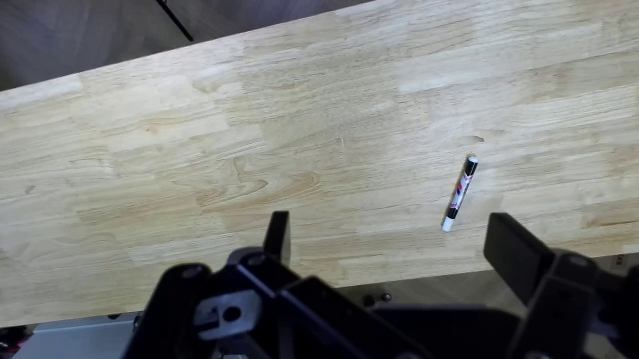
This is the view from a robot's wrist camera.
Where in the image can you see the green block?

This image doesn't seem to have a green block in it.

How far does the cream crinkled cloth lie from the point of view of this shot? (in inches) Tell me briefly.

There isn't a cream crinkled cloth in this view.

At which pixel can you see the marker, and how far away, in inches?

(460, 194), 24.8 inches

